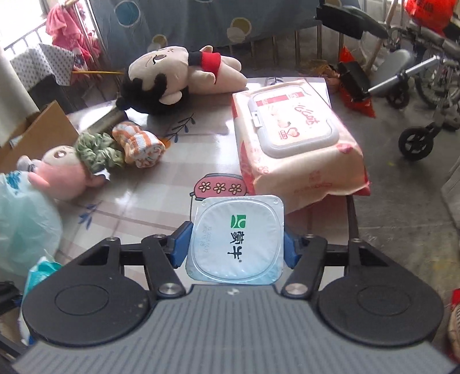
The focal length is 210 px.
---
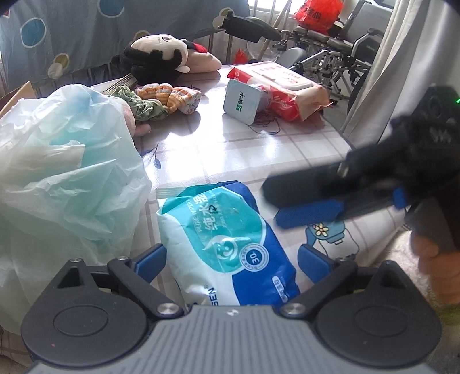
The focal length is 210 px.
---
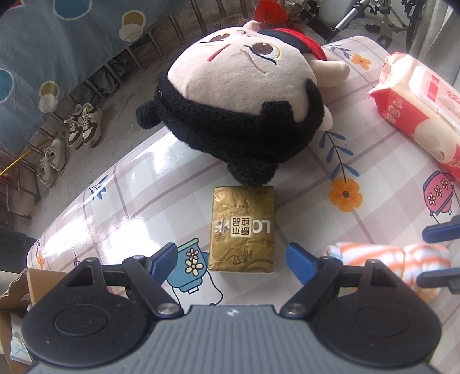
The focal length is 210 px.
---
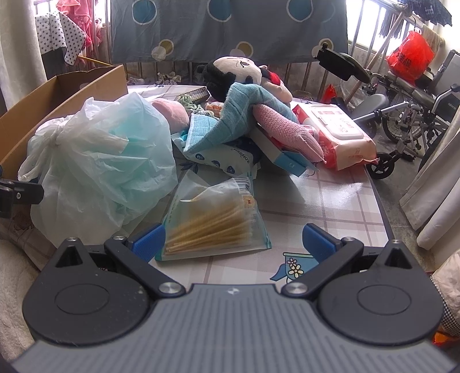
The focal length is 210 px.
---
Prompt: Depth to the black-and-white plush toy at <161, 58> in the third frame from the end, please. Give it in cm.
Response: 30.4

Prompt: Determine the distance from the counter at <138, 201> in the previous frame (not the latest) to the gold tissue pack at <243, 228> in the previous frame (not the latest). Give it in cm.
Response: 14.0

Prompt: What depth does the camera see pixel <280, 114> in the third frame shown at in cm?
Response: 13.0

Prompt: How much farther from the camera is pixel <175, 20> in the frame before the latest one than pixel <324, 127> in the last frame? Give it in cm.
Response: 48.9

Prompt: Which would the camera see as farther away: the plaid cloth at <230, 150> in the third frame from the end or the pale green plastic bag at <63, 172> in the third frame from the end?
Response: plaid cloth

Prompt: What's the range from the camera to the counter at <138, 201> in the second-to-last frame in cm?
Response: 23.1

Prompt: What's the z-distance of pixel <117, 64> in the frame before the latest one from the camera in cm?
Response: 91.0

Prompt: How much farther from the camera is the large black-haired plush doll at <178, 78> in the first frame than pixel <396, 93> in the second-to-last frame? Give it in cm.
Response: 15.1

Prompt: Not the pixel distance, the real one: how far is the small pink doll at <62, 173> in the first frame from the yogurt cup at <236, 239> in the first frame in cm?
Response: 27.3

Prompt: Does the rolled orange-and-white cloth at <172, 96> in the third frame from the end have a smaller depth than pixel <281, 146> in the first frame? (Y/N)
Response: N

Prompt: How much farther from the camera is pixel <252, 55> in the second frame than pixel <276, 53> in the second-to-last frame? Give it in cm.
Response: 113.7

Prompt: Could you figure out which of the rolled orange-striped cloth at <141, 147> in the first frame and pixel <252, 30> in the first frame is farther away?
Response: pixel <252, 30> in the first frame

